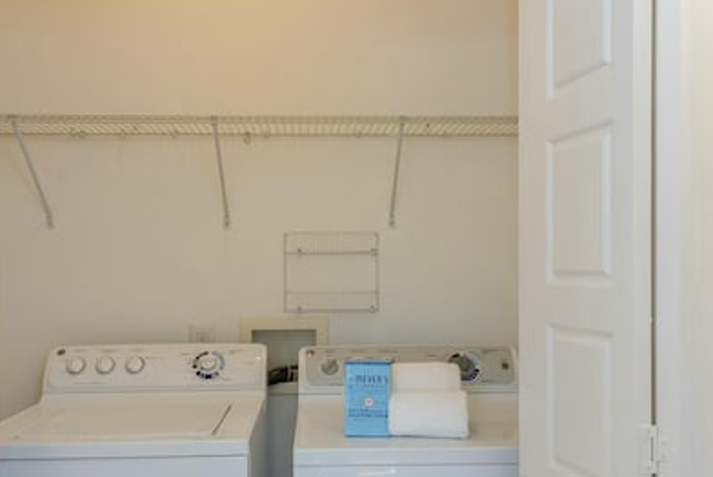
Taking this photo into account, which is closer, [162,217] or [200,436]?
[200,436]

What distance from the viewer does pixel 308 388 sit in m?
2.29

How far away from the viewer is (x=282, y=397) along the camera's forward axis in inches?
99.9

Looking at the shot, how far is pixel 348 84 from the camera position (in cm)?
263

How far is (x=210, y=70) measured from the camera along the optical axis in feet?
8.52

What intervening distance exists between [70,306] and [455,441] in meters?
1.62

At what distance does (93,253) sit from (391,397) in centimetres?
139

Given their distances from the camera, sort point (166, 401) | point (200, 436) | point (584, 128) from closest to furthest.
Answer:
point (584, 128) < point (200, 436) < point (166, 401)

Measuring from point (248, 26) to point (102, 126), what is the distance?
0.70 metres

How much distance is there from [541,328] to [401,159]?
4.10ft

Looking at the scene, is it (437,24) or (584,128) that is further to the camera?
(437,24)

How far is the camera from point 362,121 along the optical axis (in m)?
2.58

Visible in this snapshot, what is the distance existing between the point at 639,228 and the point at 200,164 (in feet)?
5.89

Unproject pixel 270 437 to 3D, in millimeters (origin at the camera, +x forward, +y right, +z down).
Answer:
(2529, -345, 794)

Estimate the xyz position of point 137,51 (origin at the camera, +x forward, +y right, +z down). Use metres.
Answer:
(2.59, -0.87, -0.73)

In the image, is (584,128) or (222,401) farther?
(222,401)

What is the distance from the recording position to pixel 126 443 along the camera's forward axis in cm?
172

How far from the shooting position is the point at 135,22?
259 cm

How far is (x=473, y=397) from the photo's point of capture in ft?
7.56

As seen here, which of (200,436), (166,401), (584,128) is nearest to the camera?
(584,128)

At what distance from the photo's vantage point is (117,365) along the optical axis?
7.59 feet

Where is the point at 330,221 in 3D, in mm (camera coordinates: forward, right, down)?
(2615, -109, -66)

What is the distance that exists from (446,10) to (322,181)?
835 millimetres
